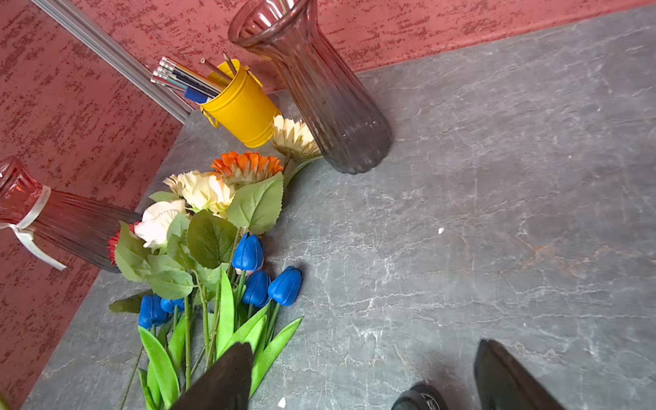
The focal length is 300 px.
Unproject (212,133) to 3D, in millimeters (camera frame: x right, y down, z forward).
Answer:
(-251, -150, 690)

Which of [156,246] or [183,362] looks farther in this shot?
[156,246]

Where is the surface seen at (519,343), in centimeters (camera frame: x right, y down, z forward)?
(16.5, 11.0, 24.5)

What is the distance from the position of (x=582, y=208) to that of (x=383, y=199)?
0.208 metres

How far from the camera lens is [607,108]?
0.283 meters

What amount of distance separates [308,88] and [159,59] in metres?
0.561

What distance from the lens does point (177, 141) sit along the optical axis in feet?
2.468

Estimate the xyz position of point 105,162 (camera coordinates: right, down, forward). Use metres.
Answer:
(-0.482, -0.089, 0.710)

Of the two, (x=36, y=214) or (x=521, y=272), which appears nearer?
(x=521, y=272)

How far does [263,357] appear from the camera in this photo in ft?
1.164

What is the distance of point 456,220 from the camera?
1.047 ft

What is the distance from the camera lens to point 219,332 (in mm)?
361

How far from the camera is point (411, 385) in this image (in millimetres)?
275

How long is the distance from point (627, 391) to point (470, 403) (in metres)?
0.111

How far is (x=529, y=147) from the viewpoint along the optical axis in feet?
1.016

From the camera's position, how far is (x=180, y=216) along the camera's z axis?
0.490m

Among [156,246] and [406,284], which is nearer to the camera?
[406,284]

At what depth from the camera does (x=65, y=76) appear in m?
0.650

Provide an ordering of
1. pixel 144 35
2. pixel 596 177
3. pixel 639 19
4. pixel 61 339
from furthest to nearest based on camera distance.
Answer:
pixel 144 35 → pixel 61 339 → pixel 639 19 → pixel 596 177

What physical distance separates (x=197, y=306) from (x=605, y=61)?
600 mm

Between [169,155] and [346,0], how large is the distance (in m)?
0.527

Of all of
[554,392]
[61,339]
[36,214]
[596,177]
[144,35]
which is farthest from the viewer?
[144,35]

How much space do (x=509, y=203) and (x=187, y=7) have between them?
2.002ft
